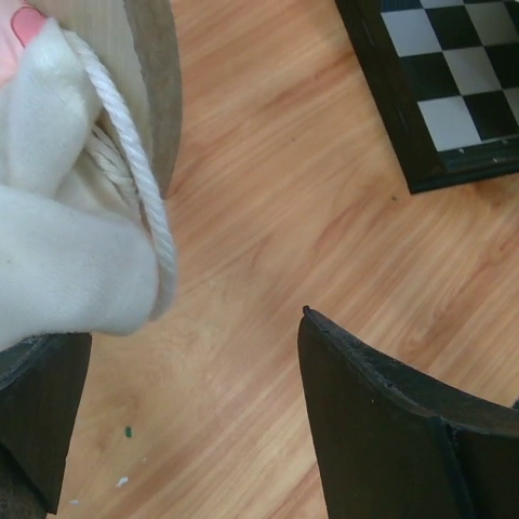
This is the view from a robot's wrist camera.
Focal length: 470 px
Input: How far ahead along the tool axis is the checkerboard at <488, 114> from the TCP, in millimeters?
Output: The checkerboard at <488, 114> is 197 mm ahead.
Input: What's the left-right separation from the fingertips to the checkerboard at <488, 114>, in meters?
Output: Close to 0.197 m to the right.
